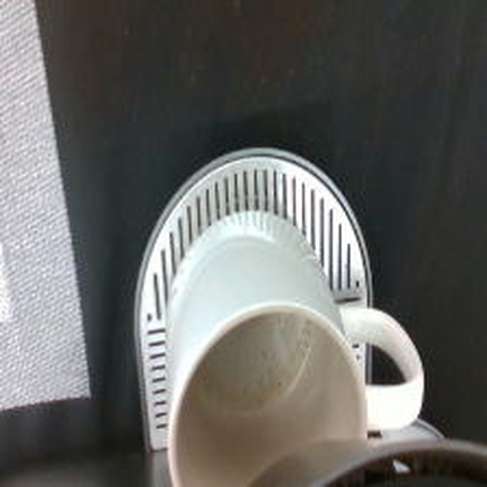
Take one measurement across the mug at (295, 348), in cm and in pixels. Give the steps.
Real span ~ 13.3 cm
Edges: (168, 348), (414, 348)
Span in the image = 414 - 168 = 246 px
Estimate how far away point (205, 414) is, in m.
0.320
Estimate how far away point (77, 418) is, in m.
0.360
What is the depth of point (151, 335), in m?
0.329
